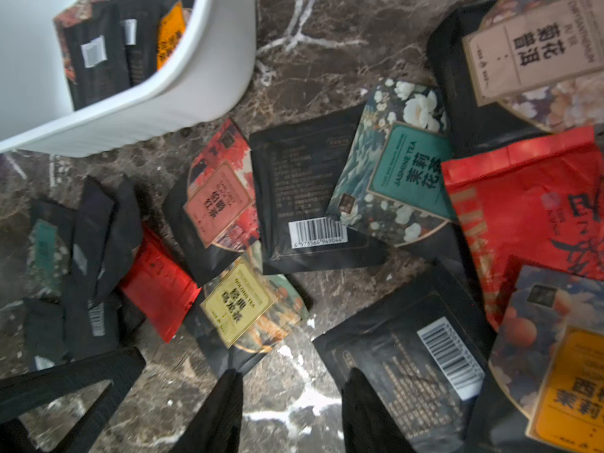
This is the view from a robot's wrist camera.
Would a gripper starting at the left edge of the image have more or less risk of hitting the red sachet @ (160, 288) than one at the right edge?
More
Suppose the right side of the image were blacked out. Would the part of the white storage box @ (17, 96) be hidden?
No
